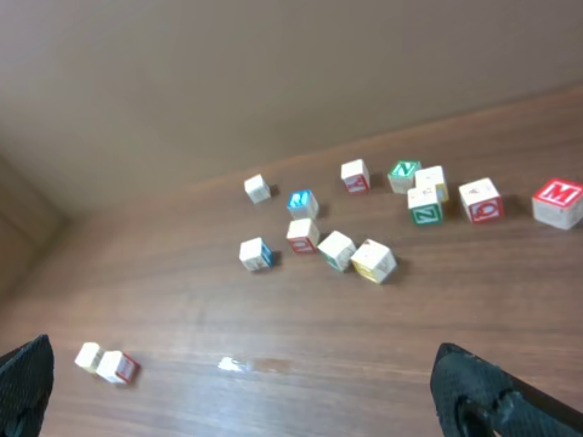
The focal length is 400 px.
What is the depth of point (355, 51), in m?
0.527
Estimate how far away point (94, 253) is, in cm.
83.8
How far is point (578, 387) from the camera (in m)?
0.272
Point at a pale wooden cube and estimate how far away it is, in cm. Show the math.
Position in the image: (374, 262)
Endpoints: (360, 247), (388, 275)
Size in pixels = sqrt((388 - 360)**2 + (275 - 247)**2) = 40 px
True size ~ 4.0 cm
Depth = focal length * true size / size in pixels = 400 * 4.0 / 40 = 40.0 cm
